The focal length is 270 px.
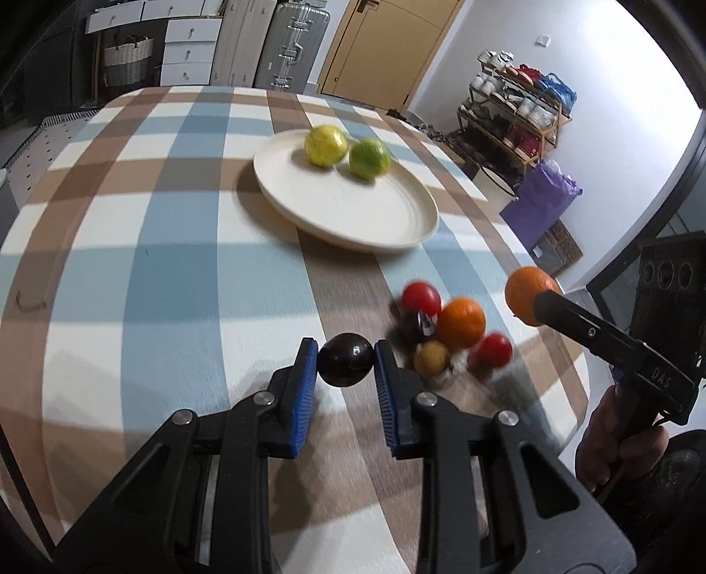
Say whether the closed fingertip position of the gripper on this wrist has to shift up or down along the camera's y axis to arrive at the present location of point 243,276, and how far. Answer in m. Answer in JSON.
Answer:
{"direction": "up", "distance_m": 0.035}

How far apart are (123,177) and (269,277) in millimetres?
219

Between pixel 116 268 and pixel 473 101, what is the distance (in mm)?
2312

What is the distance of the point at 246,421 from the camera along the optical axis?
65mm

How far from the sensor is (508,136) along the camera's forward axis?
4.577ft

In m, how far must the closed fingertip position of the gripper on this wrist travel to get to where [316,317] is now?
0.078

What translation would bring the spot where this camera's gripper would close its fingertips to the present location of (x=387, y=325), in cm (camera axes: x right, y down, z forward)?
(3.5, 0.6, 9.3)

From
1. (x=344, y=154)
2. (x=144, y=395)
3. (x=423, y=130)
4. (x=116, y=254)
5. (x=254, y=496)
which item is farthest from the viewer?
(x=423, y=130)

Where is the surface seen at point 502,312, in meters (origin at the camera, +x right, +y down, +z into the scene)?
(0.196, 0.045, 0.297)

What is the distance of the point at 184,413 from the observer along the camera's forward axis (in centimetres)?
6.2

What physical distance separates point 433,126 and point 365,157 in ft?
8.694

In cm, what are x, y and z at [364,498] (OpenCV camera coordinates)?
(1.2, 14.2, 13.0)

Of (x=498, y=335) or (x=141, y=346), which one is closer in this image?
(x=141, y=346)

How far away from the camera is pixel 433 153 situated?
58.1cm

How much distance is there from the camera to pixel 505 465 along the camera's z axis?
0.046 meters

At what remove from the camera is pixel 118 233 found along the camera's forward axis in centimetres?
17.7

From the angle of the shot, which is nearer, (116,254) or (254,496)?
(254,496)

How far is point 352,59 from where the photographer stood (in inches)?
80.73

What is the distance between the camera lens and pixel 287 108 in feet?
1.506

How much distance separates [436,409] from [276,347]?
0.432ft

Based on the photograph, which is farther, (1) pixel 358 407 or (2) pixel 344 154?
(2) pixel 344 154

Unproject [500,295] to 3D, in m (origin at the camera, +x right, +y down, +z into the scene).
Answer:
(0.205, 0.025, 0.318)

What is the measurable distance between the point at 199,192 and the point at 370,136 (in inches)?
14.89

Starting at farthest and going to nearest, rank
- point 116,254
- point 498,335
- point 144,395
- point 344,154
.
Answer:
point 344,154 > point 498,335 > point 116,254 > point 144,395

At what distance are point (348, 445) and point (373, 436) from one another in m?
0.019

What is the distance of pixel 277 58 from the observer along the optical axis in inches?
56.99

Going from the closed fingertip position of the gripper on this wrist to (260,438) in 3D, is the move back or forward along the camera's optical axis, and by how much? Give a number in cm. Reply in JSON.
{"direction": "back", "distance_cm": 6.9}
